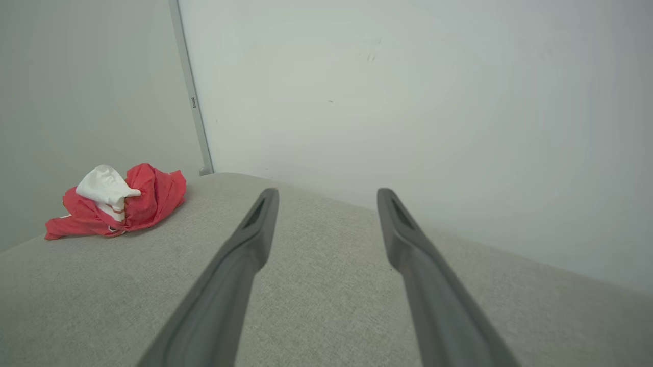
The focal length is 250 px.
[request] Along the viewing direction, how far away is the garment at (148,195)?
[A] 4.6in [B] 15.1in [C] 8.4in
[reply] [B]
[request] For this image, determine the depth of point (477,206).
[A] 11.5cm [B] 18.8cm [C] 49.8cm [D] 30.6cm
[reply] [C]
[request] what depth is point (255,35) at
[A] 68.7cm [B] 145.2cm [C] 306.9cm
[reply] [A]
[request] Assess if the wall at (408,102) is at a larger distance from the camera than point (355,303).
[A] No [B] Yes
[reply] [B]
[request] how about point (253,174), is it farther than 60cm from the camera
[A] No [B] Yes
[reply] [B]
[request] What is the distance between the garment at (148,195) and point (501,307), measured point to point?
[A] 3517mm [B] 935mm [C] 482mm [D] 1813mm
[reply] [C]
